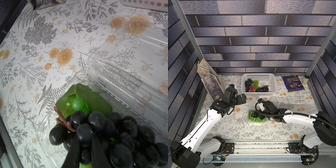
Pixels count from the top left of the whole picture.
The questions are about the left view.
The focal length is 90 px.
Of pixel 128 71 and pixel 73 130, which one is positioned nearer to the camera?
pixel 73 130

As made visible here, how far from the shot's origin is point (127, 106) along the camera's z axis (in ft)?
0.525

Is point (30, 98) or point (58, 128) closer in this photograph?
point (58, 128)

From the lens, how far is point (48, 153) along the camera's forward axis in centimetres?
19.5

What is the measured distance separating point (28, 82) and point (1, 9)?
0.374 metres

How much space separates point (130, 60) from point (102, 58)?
0.177ft

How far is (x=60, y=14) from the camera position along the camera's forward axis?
0.964ft

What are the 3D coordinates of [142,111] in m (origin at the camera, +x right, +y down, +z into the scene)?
(0.093, 0.041, 0.150)

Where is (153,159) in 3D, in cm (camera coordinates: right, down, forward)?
(7.0, 7.2, 9.5)

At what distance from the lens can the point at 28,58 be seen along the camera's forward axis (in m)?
0.302

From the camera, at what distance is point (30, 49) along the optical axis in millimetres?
311

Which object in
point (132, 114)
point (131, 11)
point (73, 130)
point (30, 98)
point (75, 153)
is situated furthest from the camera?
point (30, 98)

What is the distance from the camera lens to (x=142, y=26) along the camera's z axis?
0.184 metres

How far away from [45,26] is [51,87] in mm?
203

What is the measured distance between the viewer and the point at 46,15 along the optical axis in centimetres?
32.5

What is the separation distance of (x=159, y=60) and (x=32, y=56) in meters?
0.326

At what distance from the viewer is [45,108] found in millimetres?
227
